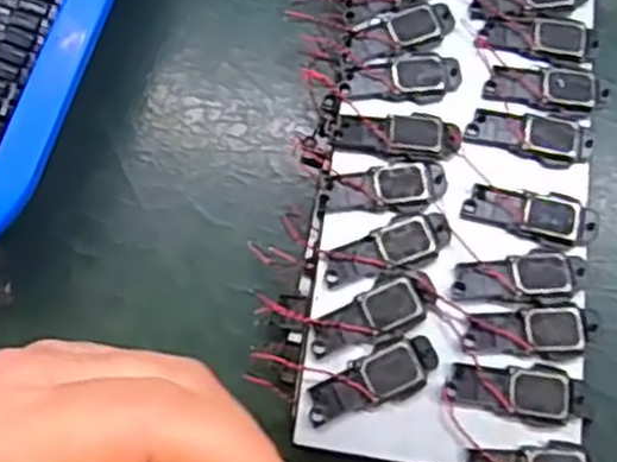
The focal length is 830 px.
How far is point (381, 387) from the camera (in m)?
0.23
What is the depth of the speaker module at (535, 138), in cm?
25.9
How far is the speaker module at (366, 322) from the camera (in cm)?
24.1
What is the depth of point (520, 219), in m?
0.25
